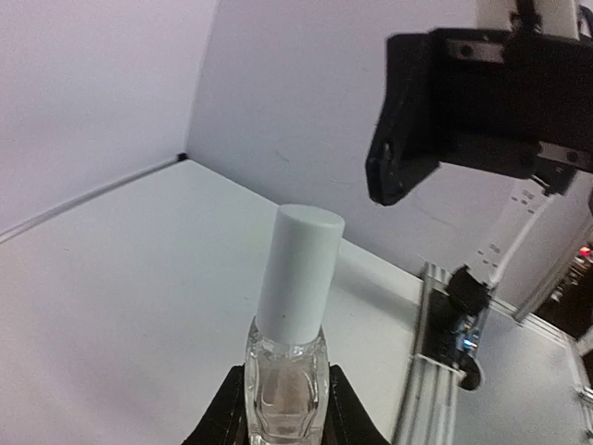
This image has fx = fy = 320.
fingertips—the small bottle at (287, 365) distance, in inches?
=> about 1.1 in
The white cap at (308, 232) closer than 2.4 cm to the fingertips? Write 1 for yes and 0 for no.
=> 0
